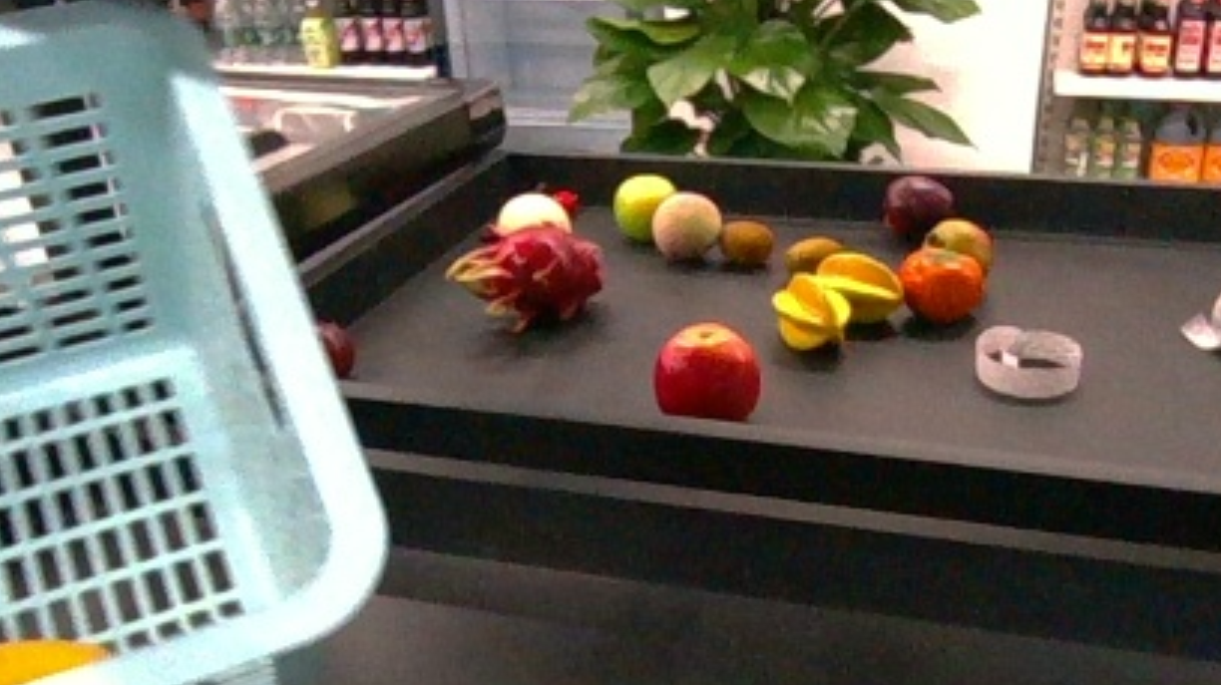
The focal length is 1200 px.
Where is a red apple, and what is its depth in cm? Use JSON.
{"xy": [707, 378], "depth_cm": 100.6}
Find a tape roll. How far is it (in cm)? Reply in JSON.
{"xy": [1018, 363], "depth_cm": 110.9}
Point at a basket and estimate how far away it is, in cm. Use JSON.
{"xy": [61, 417], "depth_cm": 58.9}
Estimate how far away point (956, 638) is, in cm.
78.2
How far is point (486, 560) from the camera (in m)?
0.865
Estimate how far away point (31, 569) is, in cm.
55.1
